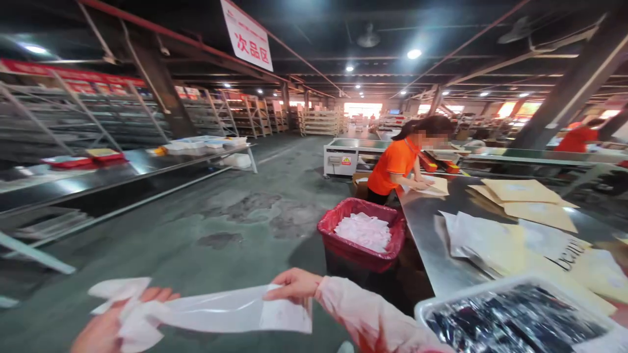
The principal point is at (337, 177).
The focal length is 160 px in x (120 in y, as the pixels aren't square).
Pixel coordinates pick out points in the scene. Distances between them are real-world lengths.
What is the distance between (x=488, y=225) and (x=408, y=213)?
368 millimetres

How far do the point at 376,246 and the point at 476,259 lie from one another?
0.450 meters

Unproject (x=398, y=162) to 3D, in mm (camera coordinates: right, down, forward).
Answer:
(398, -133, 1015)

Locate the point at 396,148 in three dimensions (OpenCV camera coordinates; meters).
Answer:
(0.397, -0.262, 1.044)

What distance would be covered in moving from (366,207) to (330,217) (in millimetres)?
339

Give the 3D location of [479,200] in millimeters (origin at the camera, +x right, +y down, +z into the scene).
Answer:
(1128, 236, 1231)

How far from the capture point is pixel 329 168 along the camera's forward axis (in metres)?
2.738

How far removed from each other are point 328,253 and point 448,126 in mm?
1329

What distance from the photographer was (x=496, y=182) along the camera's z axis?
1.169 m

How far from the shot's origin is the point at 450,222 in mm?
807

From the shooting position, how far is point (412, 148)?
1.028 metres

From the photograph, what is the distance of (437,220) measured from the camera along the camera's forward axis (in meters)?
0.906

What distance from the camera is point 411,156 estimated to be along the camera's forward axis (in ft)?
3.451

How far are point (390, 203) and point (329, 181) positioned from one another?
1276mm

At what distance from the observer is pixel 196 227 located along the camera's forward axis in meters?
1.656

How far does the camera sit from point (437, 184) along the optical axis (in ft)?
4.099

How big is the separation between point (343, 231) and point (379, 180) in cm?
56.3

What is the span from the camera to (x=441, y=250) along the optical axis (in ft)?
2.382
